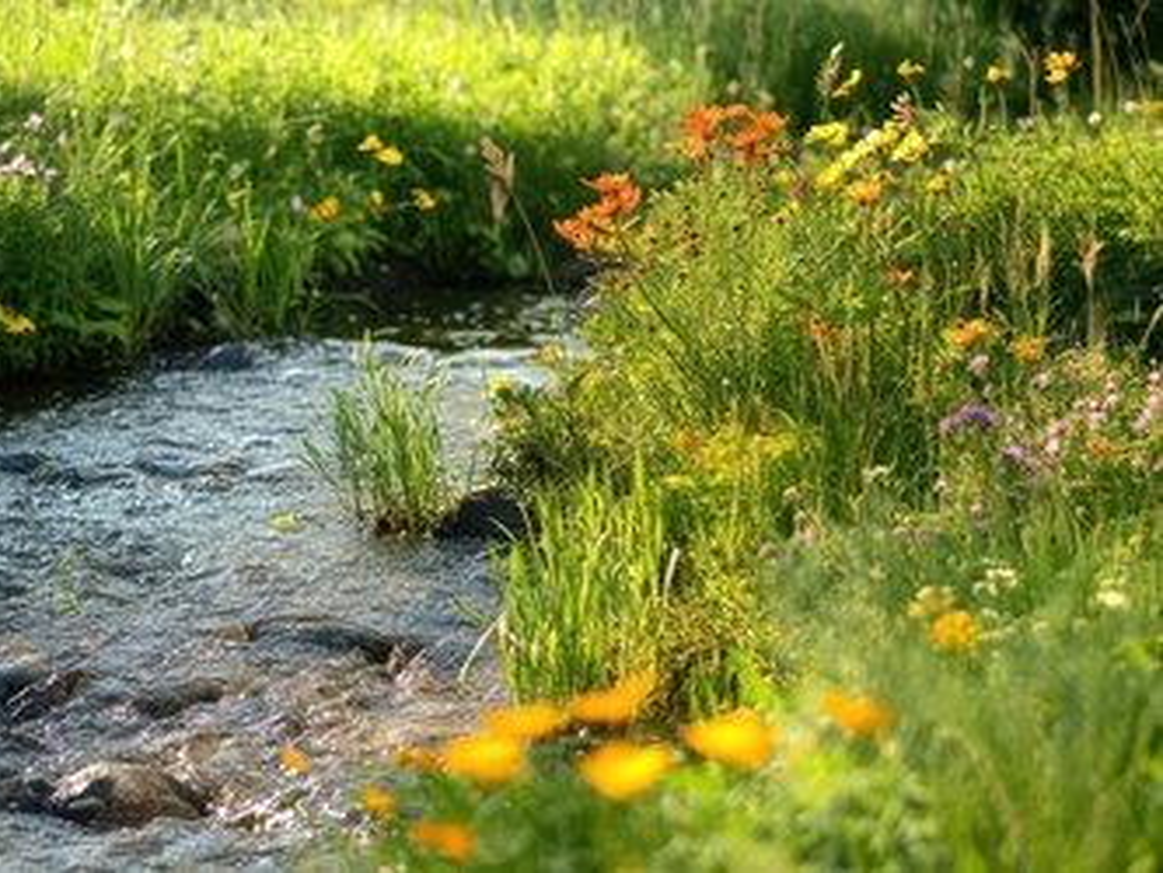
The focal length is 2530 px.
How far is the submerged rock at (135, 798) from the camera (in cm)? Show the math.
Edge pixels: (45, 799), (206, 799)
Actual size ≈ 32.5 cm
Apparent size = 206 - 45 = 161 px
Distance from the camera = focal length * actual size / apparent size = 2530 * 32.5 / 161 = 510.7 cm
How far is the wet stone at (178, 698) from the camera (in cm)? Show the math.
Edge pixels: (132, 706), (227, 684)
Actual size ≈ 22.2 cm
Apparent size = sqrt((227 - 132)^2 + (706 - 684)^2) = 98 px
Distance from the camera = focal length * actual size / apparent size = 2530 * 22.2 / 98 = 573.1 cm
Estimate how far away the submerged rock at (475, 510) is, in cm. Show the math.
Edge pixels: (435, 527), (527, 529)
Actual size ≈ 25.2 cm
Apparent size = sqrt((527 - 435)^2 + (529 - 527)^2) = 92 px
Distance from the camera = focal length * actual size / apparent size = 2530 * 25.2 / 92 = 693.0 cm
